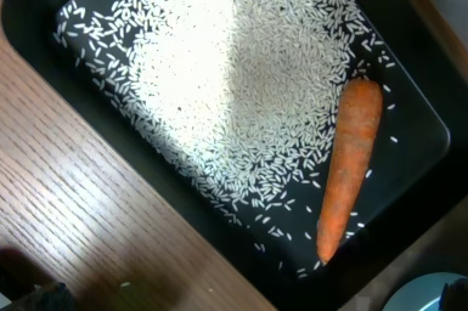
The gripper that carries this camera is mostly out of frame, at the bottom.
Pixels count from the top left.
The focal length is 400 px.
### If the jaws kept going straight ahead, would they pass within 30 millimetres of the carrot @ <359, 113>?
no

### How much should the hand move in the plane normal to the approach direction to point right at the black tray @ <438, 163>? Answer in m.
right by 0.137 metres and down by 0.059 metres

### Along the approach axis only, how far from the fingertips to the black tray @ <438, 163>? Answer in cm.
roughly 19.5 centimetres

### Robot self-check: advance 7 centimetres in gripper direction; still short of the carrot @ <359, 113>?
yes

